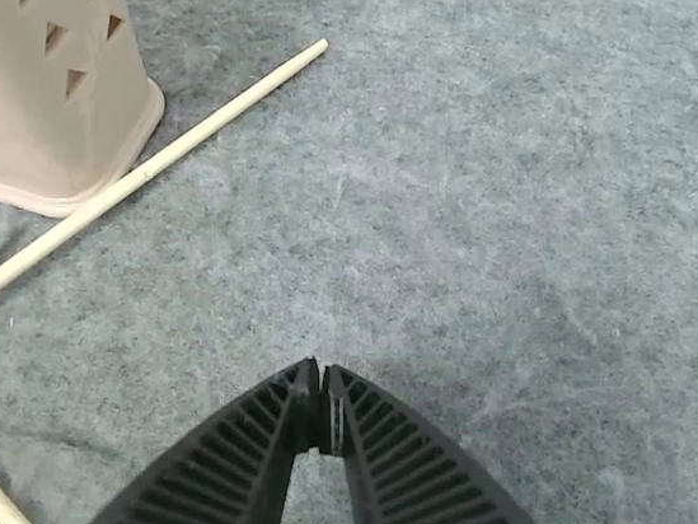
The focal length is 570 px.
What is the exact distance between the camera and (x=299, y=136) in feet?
0.773

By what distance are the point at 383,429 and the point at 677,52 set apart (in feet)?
0.858

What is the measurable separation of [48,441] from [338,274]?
0.341ft

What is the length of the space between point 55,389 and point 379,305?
0.351ft

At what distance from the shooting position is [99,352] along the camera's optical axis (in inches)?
7.39

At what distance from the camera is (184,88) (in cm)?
24.7

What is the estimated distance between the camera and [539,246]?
21.4 centimetres

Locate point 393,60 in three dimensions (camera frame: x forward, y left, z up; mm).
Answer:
(262, -20, 91)

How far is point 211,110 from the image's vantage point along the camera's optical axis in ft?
0.792

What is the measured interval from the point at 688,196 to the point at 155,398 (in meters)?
0.214

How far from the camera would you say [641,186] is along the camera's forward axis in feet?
0.756

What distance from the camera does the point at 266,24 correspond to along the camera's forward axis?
271mm

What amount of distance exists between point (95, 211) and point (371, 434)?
0.492 ft

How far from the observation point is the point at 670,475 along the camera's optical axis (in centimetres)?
17.4

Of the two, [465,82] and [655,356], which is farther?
[465,82]

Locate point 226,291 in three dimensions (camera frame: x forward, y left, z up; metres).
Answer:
(0.200, 0.042, -0.010)

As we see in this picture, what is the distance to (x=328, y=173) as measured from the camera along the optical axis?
0.226m

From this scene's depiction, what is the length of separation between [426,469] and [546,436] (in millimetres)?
102

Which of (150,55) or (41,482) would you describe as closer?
(41,482)

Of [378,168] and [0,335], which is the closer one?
[0,335]

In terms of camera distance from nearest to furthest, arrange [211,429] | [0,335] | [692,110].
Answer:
[211,429], [0,335], [692,110]

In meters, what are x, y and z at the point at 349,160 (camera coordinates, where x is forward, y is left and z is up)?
(0.230, 0.000, 0.040)

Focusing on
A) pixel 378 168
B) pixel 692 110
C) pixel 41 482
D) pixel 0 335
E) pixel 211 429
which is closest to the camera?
pixel 211 429
